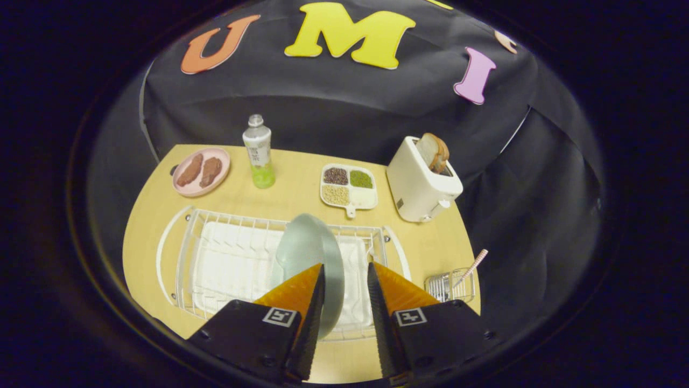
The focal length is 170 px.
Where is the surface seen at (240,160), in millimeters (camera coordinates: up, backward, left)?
(147, -497, 374)

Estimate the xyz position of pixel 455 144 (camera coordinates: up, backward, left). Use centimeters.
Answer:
(26.4, -60.3, -45.1)

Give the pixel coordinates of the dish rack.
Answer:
[186,253]

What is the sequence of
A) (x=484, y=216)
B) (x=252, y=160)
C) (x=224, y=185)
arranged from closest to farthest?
1. (x=252, y=160)
2. (x=224, y=185)
3. (x=484, y=216)

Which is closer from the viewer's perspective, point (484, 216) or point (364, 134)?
point (364, 134)

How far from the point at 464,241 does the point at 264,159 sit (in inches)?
26.79

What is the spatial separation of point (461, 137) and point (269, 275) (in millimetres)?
836

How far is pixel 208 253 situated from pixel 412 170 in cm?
56.8

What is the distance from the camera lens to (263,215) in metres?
0.40

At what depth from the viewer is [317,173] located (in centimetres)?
54.2

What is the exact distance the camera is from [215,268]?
26.0cm

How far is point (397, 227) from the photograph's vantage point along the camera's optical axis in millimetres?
483

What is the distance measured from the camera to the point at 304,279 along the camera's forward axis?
0.372ft

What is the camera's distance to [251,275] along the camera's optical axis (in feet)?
0.93

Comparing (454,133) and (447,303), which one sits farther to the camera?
(454,133)

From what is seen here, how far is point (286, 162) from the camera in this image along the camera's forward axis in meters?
0.55

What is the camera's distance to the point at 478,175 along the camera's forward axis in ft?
2.50

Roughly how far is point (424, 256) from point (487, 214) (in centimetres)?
58.7

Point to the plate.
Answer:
(307, 247)
